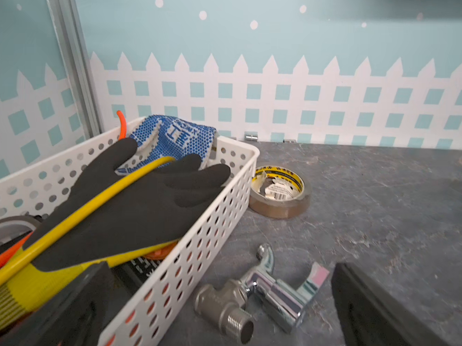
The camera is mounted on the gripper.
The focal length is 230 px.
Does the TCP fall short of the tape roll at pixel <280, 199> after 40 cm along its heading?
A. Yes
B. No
B. No
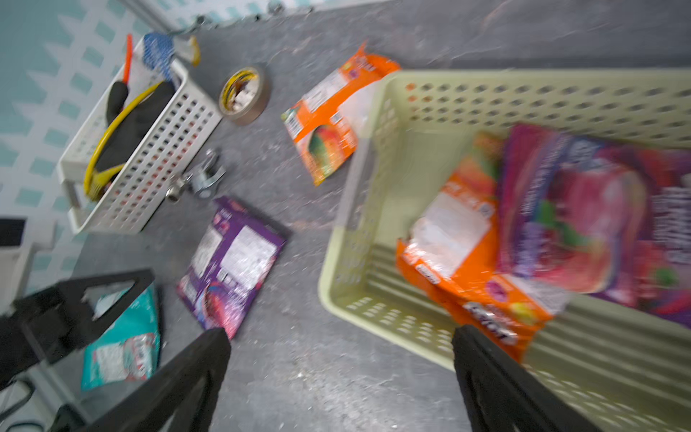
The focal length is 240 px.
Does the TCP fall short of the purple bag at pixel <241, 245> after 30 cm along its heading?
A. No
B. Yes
A. No
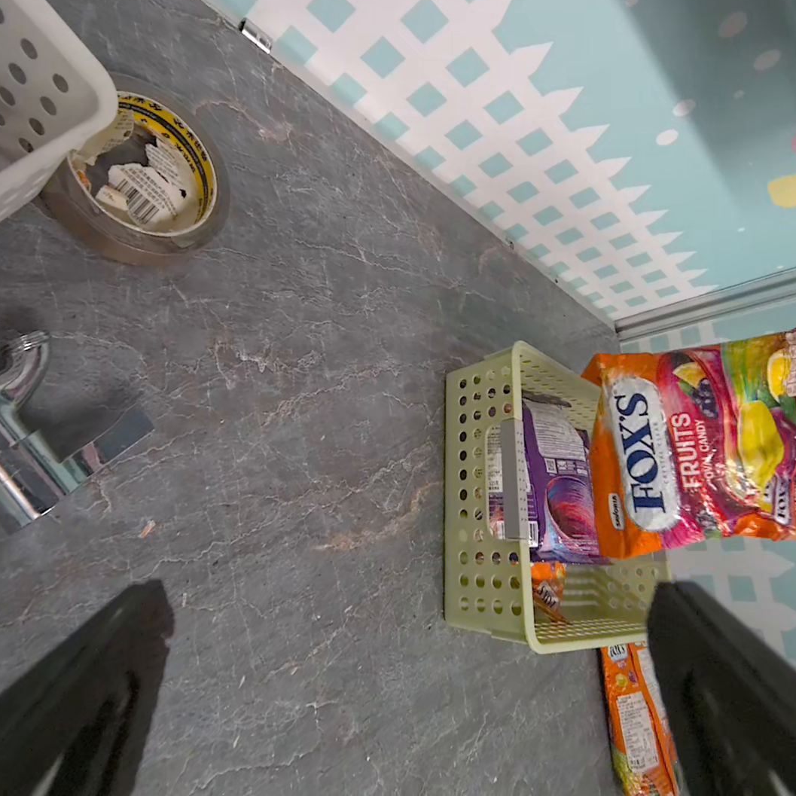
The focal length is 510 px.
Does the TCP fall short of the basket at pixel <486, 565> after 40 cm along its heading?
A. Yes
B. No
B. No
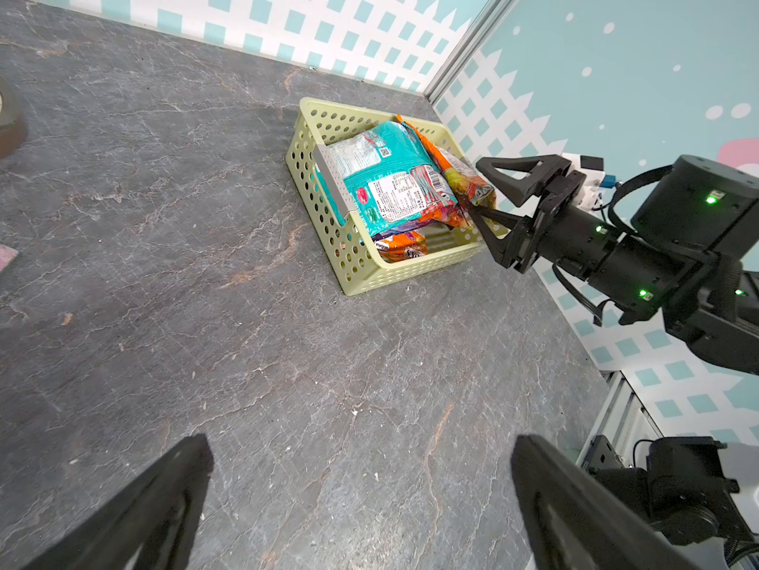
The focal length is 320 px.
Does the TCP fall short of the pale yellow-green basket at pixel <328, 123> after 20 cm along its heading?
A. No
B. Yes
B. Yes
